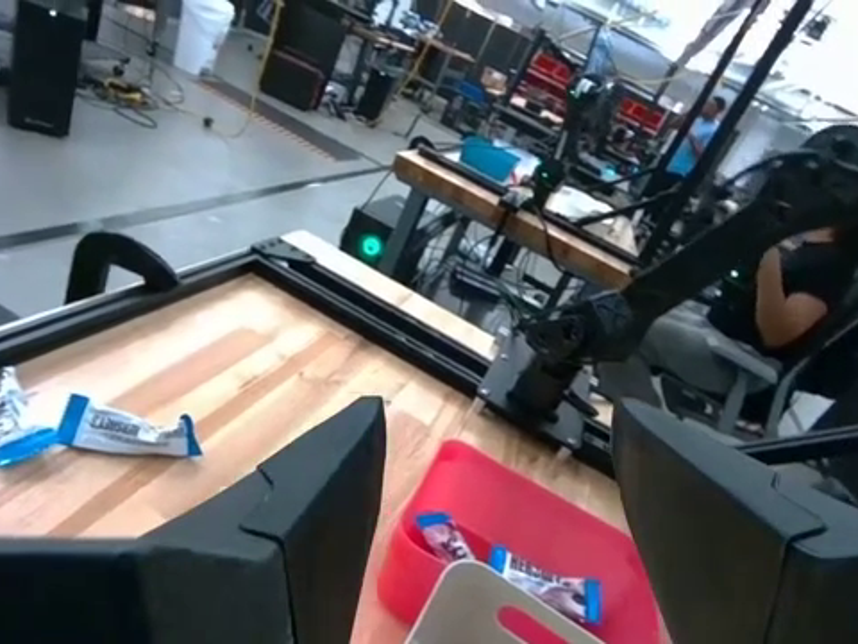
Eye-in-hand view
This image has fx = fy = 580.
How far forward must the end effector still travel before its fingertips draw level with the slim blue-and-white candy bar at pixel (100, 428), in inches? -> approximately 9.6 inches
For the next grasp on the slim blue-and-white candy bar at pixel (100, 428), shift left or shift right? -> left
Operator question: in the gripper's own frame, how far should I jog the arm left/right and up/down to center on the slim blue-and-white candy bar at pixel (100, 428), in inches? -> 9.8 inches left, then 5.6 inches down
